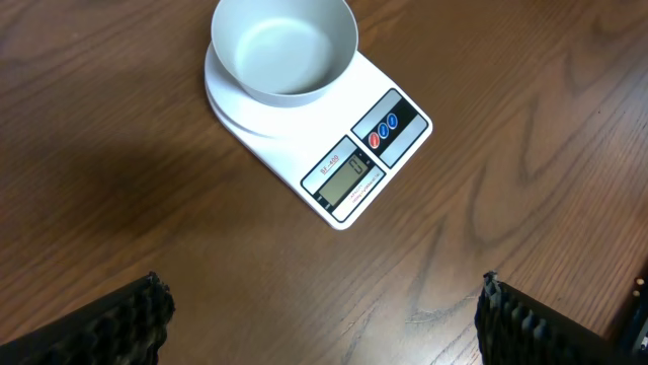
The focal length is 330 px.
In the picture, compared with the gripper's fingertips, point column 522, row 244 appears higher.
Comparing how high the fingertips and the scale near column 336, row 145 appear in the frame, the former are lower.
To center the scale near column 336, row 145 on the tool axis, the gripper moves 1.0cm to the right and 3.6cm down.
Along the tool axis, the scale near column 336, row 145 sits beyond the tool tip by 23.0cm.
